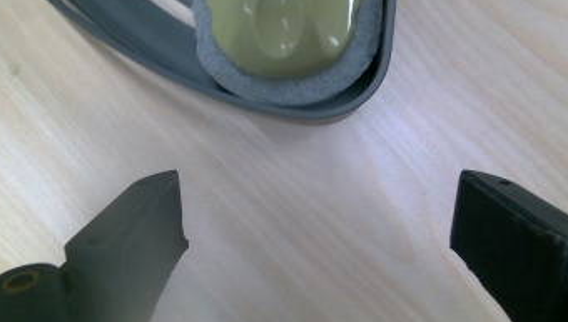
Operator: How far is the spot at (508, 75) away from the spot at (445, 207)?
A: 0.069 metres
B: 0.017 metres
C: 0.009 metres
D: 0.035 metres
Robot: A
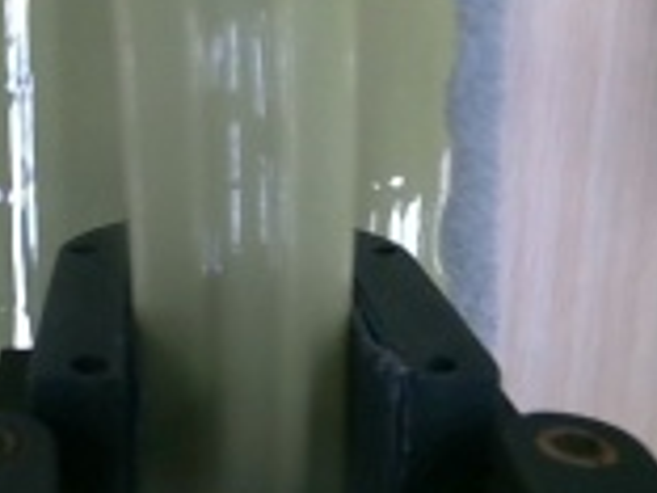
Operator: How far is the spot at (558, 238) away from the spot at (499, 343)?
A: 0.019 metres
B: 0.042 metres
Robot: A
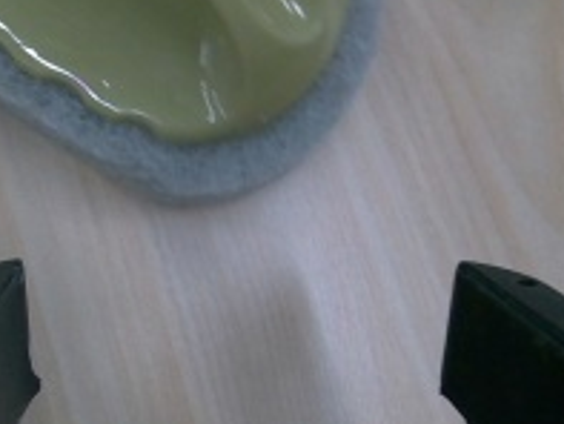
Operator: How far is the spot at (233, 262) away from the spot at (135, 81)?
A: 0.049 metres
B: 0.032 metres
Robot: A
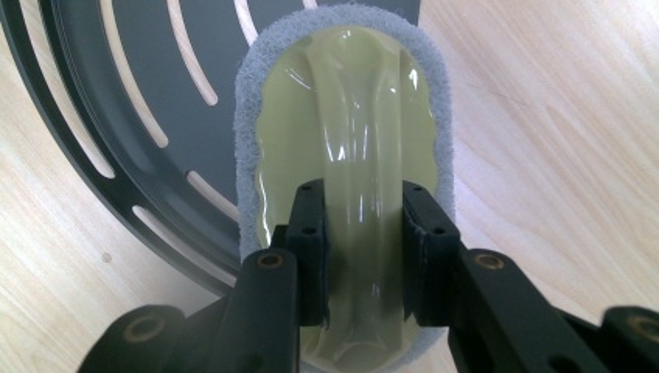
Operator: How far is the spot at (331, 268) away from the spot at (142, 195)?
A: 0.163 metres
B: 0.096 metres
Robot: A
